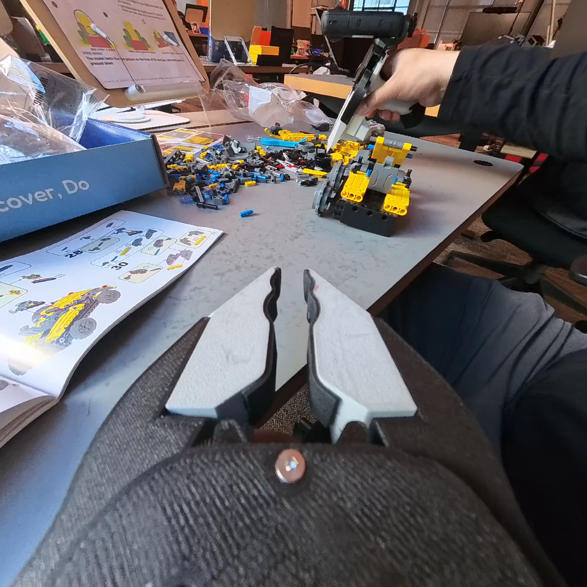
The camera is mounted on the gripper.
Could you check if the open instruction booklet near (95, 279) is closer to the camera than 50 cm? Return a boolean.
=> true
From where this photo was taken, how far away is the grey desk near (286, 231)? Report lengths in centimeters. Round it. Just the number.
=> 27
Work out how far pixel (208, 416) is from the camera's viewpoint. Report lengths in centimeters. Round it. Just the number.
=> 6
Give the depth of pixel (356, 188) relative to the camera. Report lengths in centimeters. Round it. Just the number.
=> 27
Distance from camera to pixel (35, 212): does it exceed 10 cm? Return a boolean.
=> true
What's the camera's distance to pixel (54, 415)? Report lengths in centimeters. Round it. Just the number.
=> 13
